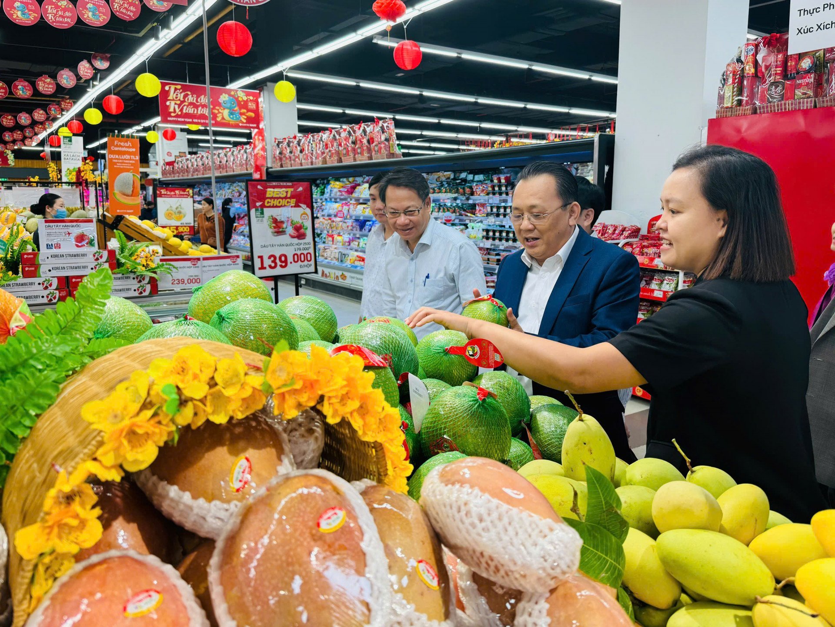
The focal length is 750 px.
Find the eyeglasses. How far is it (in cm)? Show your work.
Position in the image: (533, 216)
Edge pixels: (510, 220), (569, 204)
Apparent size = sqrt((569 - 510)^2 + (220 - 204)^2) = 61 px
Physical size: about 14.8 cm
Depth = focal length * physical size / apparent size = 750 * 14.8 / 61 = 182.0 cm
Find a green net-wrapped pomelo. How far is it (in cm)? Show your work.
Position in the image: (184, 330)
Edge pixels: (139, 336), (225, 336)
Apparent size = 225 - 139 = 86 px
Physical size: about 12.8 cm
Depth = focal length * physical size / apparent size = 750 * 12.8 / 86 = 111.6 cm
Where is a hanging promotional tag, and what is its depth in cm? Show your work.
Position in the image: (479, 353)
Edge pixels: (449, 347), (503, 358)
Apparent size = sqrt((503 - 449)^2 + (358 - 347)^2) = 55 px
Physical size: about 9.4 cm
Depth = focal length * physical size / apparent size = 750 * 9.4 / 55 = 128.2 cm
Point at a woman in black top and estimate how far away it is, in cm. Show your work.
Position in the image: (705, 336)
Edge pixels: (678, 159), (775, 510)
Apparent size = sqrt((775 - 678)^2 + (510 - 159)^2) = 364 px
Physical size: about 59.8 cm
Depth = focal length * physical size / apparent size = 750 * 59.8 / 364 = 123.2 cm
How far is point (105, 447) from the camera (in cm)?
62.5
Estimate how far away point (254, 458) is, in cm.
68.0
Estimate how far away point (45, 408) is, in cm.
71.6
